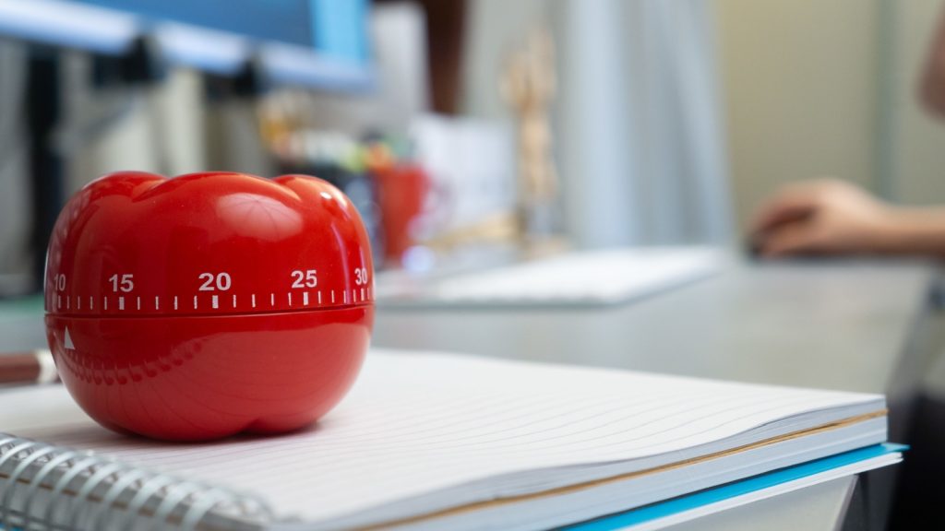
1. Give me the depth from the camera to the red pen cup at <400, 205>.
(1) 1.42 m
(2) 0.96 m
(1) 1.42 m
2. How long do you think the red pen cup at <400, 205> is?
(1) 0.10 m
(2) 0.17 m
(1) 0.10 m
